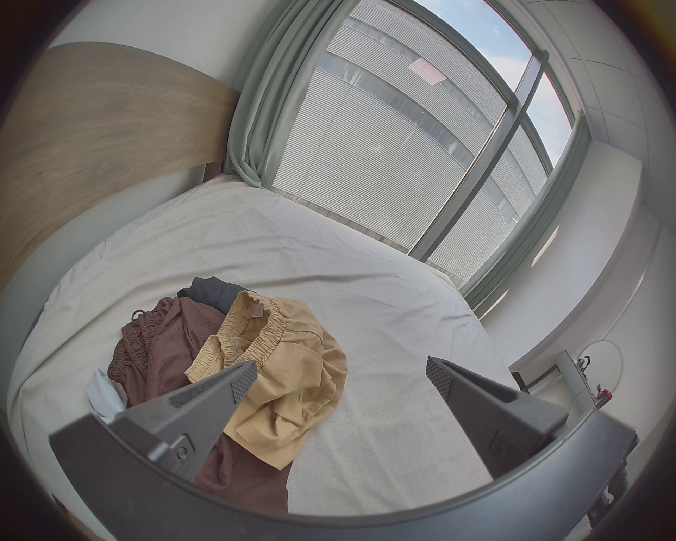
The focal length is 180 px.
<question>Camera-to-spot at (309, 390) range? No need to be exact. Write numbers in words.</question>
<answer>Twenty-eight centimetres.</answer>
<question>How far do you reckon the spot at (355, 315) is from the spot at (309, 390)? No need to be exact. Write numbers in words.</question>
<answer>Thirty-one centimetres.</answer>
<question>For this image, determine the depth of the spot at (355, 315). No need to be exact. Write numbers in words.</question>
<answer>Fifty-six centimetres.</answer>
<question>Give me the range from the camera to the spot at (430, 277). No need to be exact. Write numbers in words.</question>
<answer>One hundred twenty-eight centimetres.</answer>
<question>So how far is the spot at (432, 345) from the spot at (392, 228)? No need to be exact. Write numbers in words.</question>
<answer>One hundred two centimetres.</answer>
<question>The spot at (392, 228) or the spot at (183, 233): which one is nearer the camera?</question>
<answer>The spot at (183, 233).</answer>
